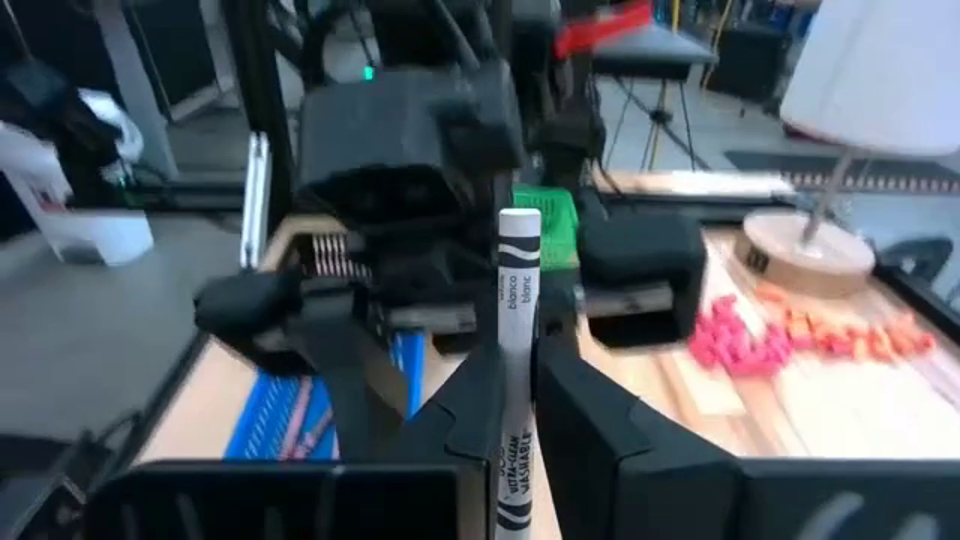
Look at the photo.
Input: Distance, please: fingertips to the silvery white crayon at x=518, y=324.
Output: 11 mm
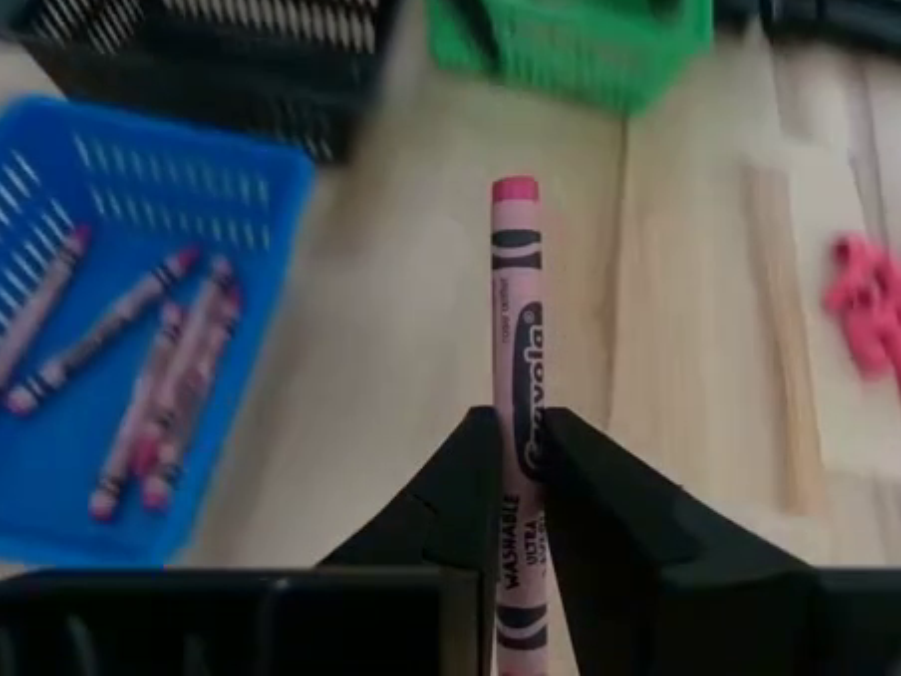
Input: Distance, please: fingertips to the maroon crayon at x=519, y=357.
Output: 13 mm
